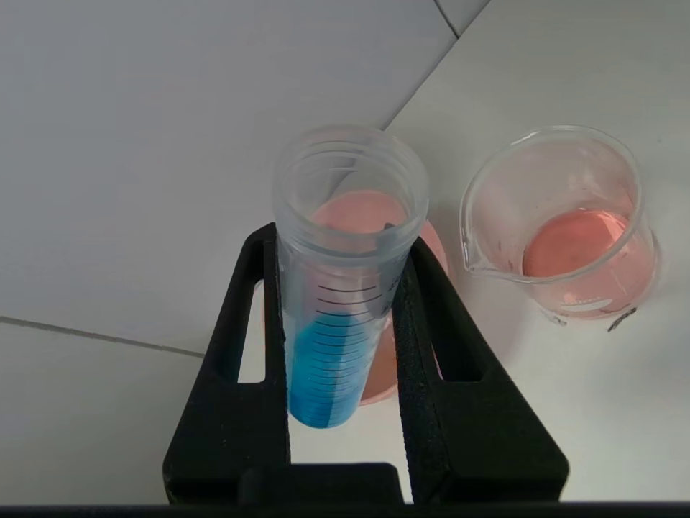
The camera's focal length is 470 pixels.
Quick one: the blue-pigment test tube at (343, 288) or pixel (228, 23), which is farther out from the camera?
A. the blue-pigment test tube at (343, 288)
B. pixel (228, 23)
-> B. pixel (228, 23)
Depth estimate for pixel (688, 447), please.
A. 26.3 centimetres
B. 18.0 centimetres
-> A. 26.3 centimetres
Of pixel (177, 92) and pixel (193, 197), which one is farther from the camera?
A. pixel (193, 197)
B. pixel (177, 92)
-> A. pixel (193, 197)
